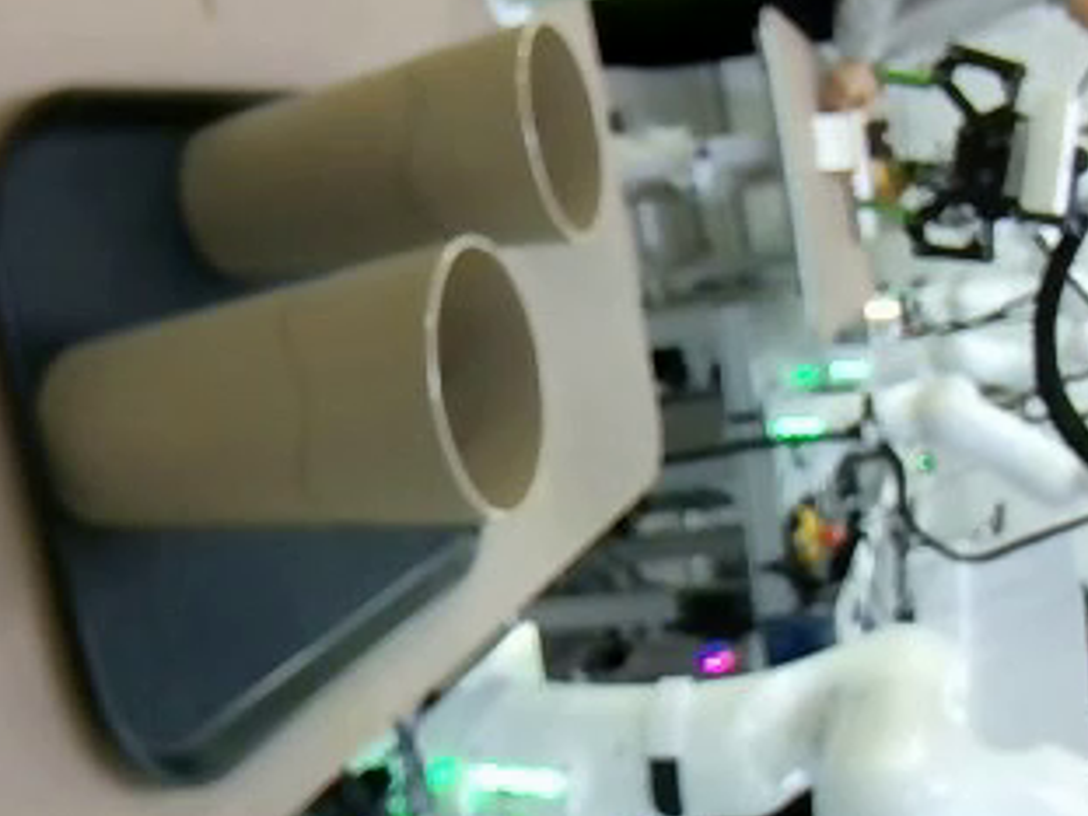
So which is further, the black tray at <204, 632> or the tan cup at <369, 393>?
The black tray.
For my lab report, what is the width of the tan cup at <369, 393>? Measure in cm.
7.1 cm.
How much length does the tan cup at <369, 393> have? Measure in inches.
6.6 in.
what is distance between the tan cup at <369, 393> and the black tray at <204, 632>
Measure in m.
0.185 m.
